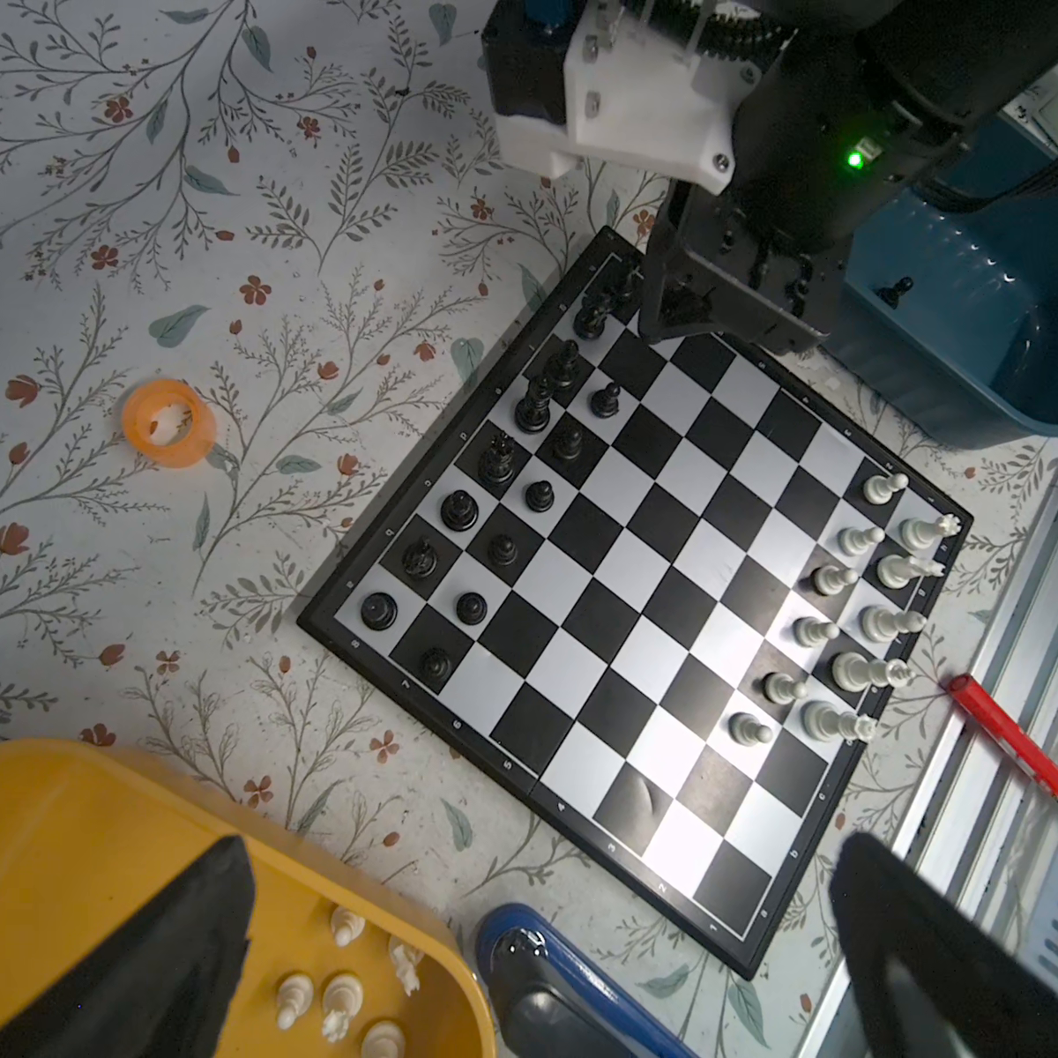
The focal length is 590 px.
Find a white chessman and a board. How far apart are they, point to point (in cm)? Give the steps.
White chessman: pixel (920, 534), depth ≈ 34.8 cm
Board: pixel (644, 604), depth ≈ 32.4 cm
Offset in the image plane ≈ 17.0 cm
Depth offset = 34.8 - 32.4 = 2.4 cm
Straight-line distance = √(offset in the image plane² + depth offset²) = √(17.0² + 2.4²) = 17.2 cm
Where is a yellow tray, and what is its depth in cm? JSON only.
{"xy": [44, 835], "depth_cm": 27.4}
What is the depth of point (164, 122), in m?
0.351
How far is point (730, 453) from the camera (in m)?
0.348
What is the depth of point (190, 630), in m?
0.303
